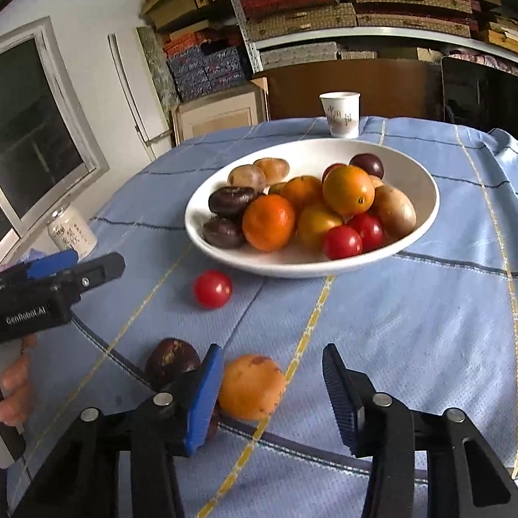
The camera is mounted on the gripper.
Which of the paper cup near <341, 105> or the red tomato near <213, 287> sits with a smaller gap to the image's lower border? the red tomato
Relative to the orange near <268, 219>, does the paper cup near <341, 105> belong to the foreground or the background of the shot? the background
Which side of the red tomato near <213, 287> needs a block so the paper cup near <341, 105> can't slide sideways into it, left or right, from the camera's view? right
